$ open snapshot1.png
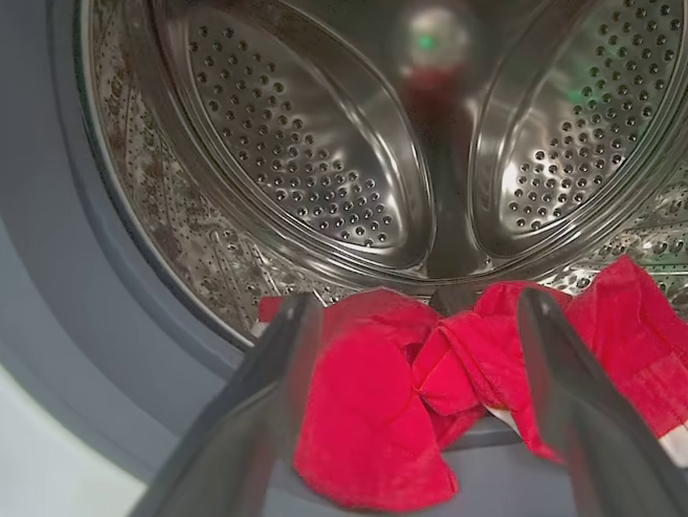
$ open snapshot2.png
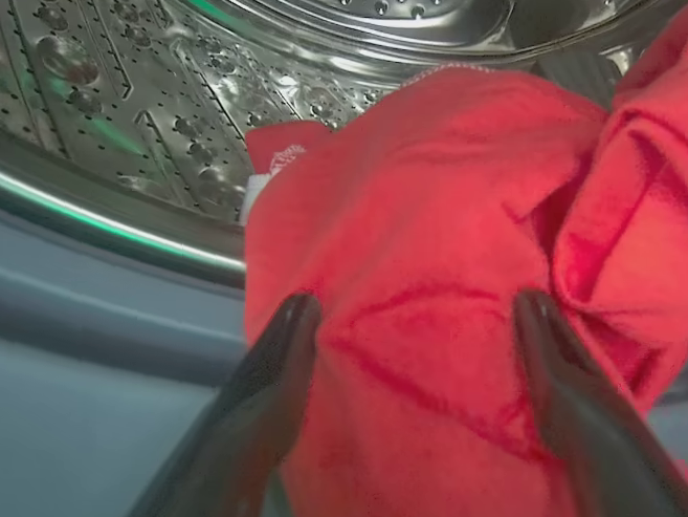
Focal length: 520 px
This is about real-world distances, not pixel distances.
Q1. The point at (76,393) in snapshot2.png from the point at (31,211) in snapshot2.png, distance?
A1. Around 56 millimetres.

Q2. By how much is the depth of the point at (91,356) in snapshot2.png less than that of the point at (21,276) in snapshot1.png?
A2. 45 millimetres.

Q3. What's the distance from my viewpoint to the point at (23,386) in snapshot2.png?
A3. Around 113 millimetres.

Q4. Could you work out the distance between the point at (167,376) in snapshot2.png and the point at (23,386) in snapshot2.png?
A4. Around 28 millimetres.

